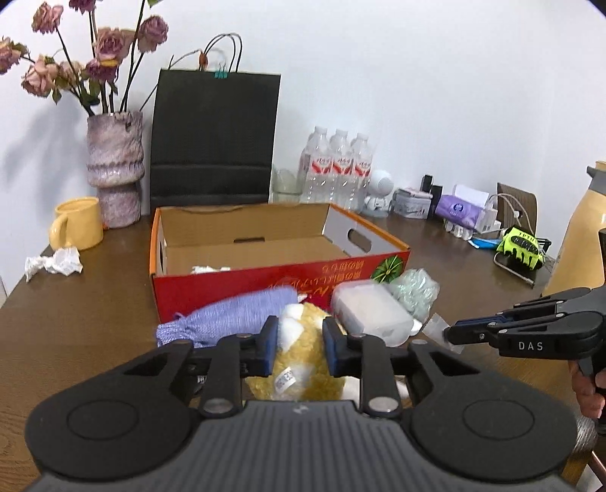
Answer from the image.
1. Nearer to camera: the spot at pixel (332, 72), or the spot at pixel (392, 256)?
spot at pixel (392, 256)
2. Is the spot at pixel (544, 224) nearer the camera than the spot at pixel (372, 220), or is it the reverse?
spot at pixel (372, 220)
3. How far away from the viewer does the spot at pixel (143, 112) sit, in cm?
51.0
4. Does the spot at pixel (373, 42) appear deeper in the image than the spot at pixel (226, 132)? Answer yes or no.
Yes.
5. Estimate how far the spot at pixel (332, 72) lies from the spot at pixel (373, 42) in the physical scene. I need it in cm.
17.5
